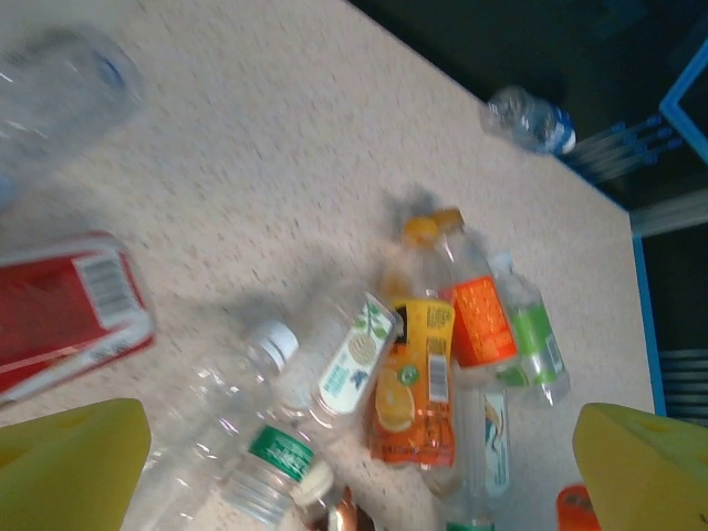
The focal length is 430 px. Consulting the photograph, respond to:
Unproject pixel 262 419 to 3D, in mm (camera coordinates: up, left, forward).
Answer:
(-95, 56, 264)

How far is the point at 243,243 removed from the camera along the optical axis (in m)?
0.321

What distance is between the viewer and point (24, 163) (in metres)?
0.237

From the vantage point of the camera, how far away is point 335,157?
1.292 feet

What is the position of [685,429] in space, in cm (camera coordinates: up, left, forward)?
(-2.9, -5.8, 7.5)

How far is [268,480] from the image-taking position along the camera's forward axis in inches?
9.76

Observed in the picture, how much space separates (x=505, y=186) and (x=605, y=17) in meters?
0.207

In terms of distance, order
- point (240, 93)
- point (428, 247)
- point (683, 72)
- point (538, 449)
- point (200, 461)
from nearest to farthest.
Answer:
1. point (200, 461)
2. point (240, 93)
3. point (428, 247)
4. point (538, 449)
5. point (683, 72)

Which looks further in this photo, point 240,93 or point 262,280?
point 240,93

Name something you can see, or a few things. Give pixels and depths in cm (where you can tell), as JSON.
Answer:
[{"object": "green-labelled clear bottle", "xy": [281, 453]}, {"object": "orange juice bottle", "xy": [417, 383], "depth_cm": 32.0}]

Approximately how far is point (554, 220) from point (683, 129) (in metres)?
0.223

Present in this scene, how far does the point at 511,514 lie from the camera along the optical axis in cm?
42.7

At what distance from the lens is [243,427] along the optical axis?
0.263 meters

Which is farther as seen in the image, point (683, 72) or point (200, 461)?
point (683, 72)

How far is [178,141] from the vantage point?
0.308 meters

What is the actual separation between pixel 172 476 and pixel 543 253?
508mm

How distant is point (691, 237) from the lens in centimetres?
76.4

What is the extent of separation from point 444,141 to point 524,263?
0.614 feet
